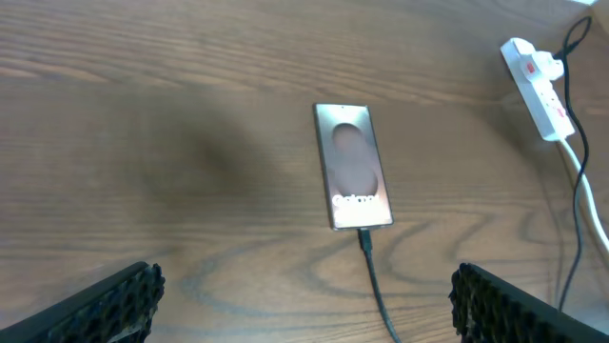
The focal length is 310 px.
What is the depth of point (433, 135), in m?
0.449
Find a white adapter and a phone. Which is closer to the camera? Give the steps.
White adapter: pixel (534, 66), depth ≈ 52.5 cm
Phone: pixel (354, 179), depth ≈ 36.9 cm
Compare the depths: 36.9 < 52.5
Closer to the camera: phone
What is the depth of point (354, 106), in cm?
42.0
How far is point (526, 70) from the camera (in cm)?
53.8
